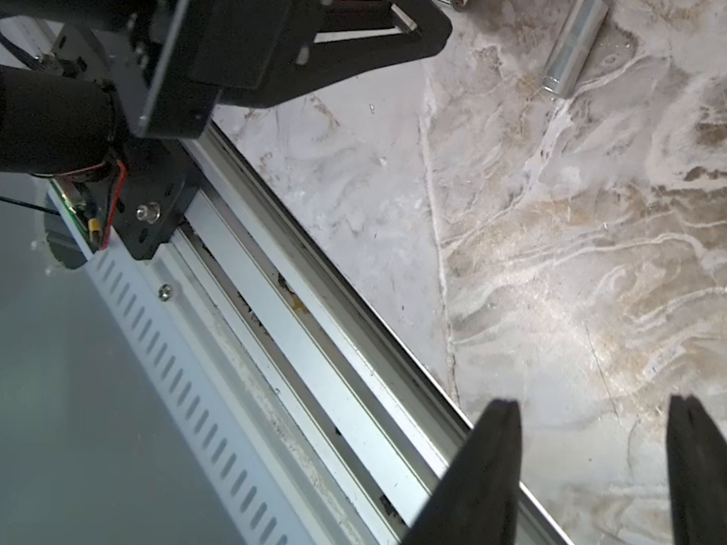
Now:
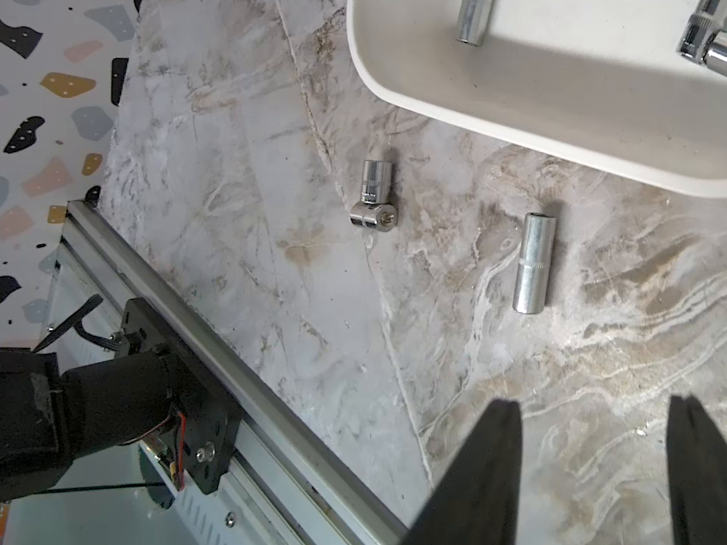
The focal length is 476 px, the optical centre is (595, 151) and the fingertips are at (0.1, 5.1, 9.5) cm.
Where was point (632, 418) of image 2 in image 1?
[723, 274]
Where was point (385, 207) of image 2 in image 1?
out of view
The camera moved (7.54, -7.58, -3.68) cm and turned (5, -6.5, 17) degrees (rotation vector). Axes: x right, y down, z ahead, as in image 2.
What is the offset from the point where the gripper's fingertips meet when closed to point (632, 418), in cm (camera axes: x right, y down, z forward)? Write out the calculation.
In image 1: (723, 274)
Lens distortion: small
With the camera's turn undone = (723, 274) rotated by (-5, 6.5, -17) degrees = (826, 271)
Shift in x = 826 − 632 = 194 px
Pixels from centre = 826 − 595 = 231 px
Depth = (focal length × move right − pixels from centre × move ahead) / shift = (476 × 7.54 − 231 × (-3.68)) / 194 = (3589.04 − (-850.08)) / 194 = 4439.12 / 194 = 22.9 cm
Right of the camera ≈ 1.8 cm
Down from the camera ≈ 12.0 cm
From the fingertips = (right, down, depth) − fingertips = (1.8, 12.0, 22.9) − (0.1, 5.1, 9.5) = (1.7, 6.9, 13.4) cm
Would the fingertips close on that exact spot? no
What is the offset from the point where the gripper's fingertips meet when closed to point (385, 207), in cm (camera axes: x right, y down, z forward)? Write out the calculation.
In image 1: out of view, so can't triangulate
Depth ≈ 30.7 cm
Right of the camera ≈ -13.5 cm
Down from the camera ≈ 3.3 cm
From the fingertips = (right, down, depth) − fingertips = (-13.5, 3.3, 30.7) − (0.1, 5.1, 9.5) = (-13.6, -1.8, 21.2) cm
Would the fingertips close on that exact spot? no
